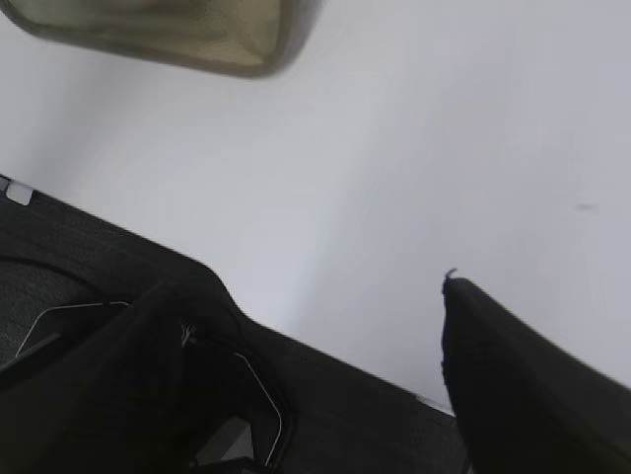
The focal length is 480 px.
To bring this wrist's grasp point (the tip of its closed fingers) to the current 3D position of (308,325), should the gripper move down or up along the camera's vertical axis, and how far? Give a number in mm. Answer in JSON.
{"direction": "down", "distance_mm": 52}

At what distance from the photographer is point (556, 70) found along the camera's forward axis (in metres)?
0.394

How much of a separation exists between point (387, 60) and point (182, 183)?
19.3 centimetres

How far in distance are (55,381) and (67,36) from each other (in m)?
0.398

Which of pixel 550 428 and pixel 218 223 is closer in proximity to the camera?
pixel 550 428

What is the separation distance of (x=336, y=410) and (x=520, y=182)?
2.247 ft

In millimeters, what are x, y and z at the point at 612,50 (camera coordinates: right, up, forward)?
(240, 137, 396)

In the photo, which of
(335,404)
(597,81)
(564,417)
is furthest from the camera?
(335,404)

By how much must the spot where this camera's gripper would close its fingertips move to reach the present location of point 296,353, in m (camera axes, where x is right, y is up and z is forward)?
(-0.041, -0.235, 0.822)

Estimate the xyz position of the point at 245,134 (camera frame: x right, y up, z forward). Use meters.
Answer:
(-0.058, 0.067, 0.387)

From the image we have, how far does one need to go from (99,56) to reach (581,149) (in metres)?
0.394

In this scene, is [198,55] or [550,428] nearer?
[550,428]

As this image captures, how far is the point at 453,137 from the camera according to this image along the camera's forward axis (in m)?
0.383

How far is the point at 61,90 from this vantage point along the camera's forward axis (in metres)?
0.397

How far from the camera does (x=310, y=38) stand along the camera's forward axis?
404 millimetres

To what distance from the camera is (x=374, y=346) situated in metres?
0.351

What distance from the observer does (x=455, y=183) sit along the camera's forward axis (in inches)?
14.78

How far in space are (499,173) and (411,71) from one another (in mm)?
108

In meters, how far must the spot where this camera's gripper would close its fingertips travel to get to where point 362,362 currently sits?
0.243

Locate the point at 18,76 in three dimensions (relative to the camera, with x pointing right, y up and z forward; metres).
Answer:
(-0.246, 0.117, 0.401)

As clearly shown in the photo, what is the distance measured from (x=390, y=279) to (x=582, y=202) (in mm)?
158

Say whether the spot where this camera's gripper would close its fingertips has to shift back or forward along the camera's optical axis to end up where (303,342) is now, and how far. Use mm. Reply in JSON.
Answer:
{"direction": "forward", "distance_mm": 231}

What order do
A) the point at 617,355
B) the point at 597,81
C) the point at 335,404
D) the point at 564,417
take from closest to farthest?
the point at 564,417, the point at 617,355, the point at 597,81, the point at 335,404

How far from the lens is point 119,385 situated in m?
0.086

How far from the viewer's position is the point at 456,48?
1.310ft

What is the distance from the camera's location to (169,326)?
0.357 ft
